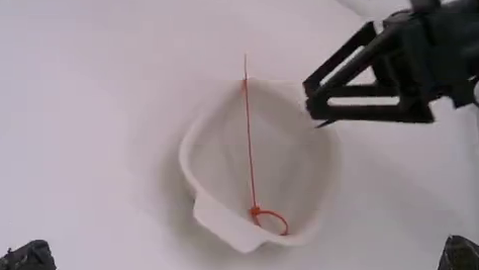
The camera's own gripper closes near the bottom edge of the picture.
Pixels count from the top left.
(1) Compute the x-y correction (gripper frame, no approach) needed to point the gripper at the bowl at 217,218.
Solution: Left by 22 millimetres; down by 131 millimetres
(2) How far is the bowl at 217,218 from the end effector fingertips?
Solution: Approximately 213 millimetres
